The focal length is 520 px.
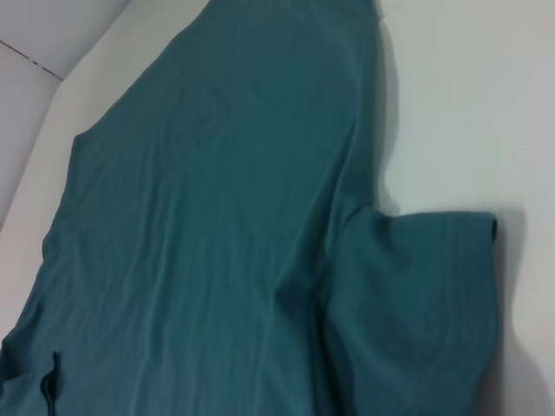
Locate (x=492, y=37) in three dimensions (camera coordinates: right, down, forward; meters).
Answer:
(0.112, -0.092, 0.282)

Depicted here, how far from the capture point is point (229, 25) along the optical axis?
57.5 centimetres

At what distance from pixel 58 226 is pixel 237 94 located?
1.144 feet

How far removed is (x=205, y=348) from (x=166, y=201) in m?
0.188

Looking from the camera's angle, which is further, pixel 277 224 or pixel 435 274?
pixel 277 224

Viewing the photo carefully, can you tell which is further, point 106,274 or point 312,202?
point 106,274

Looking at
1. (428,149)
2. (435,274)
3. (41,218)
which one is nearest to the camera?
(435,274)

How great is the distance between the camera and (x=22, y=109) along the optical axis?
1096 millimetres

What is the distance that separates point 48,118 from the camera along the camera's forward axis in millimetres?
1094

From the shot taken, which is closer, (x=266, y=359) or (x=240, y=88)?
(x=266, y=359)

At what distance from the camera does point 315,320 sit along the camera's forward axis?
0.277m

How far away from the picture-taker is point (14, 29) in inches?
42.06

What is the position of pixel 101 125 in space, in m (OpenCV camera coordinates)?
(-0.263, -0.124, 0.770)

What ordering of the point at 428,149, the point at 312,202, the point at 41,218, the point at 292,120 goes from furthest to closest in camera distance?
the point at 41,218 > the point at 292,120 > the point at 312,202 > the point at 428,149

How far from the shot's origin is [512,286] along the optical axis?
0.214 m

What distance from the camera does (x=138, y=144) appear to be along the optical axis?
0.619m

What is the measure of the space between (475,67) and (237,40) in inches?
12.35

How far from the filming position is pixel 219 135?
470 mm

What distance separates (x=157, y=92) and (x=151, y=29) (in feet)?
0.699

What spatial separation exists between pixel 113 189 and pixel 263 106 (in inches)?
10.25

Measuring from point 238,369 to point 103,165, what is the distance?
0.448 m

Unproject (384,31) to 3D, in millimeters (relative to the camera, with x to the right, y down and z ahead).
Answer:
(69, -121, 357)

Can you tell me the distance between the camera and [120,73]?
2.733 ft
